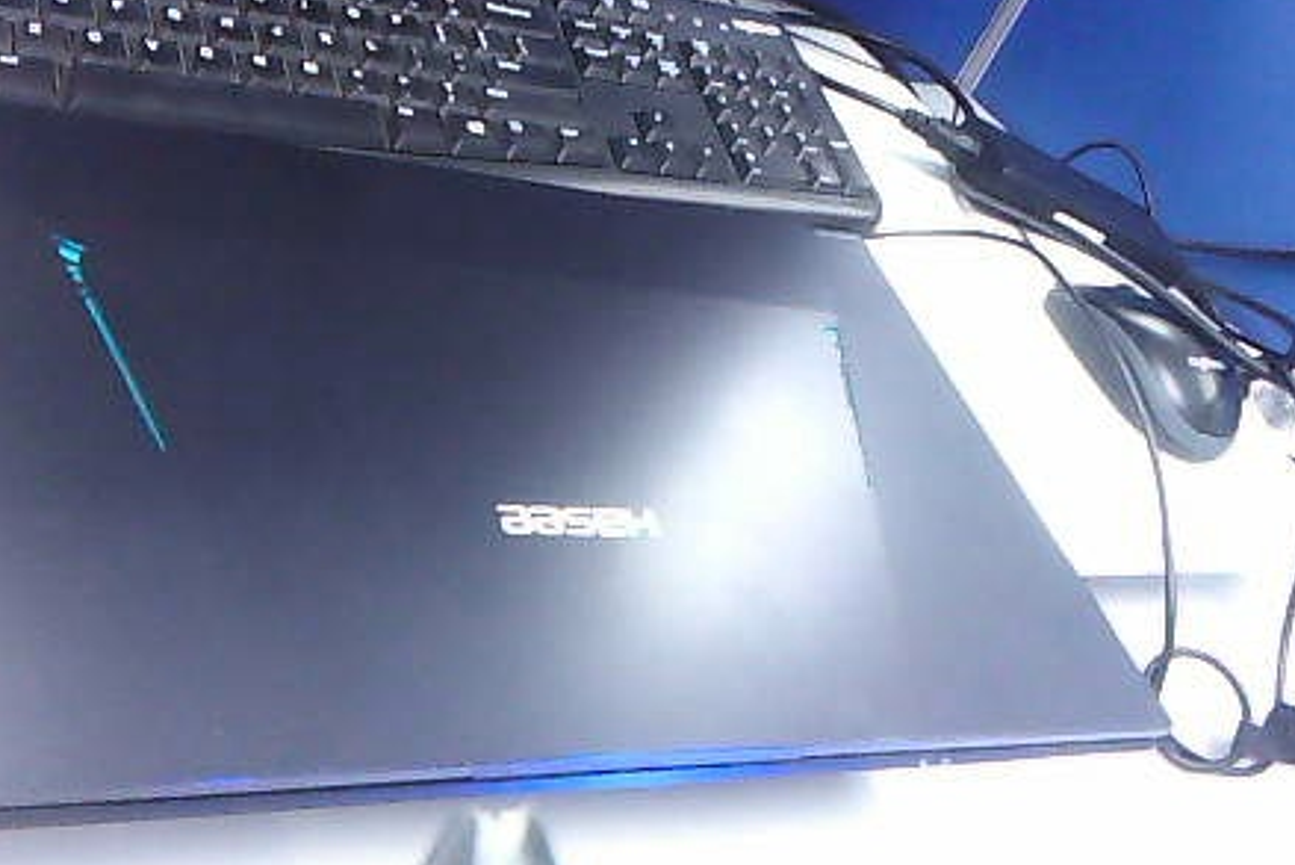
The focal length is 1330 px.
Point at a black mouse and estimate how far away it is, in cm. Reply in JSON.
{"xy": [1187, 382], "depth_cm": 56.6}
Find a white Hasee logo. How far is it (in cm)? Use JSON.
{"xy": [526, 521], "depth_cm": 35.7}
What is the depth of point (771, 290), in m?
0.50
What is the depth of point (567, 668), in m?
0.33
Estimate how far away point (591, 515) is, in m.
0.37
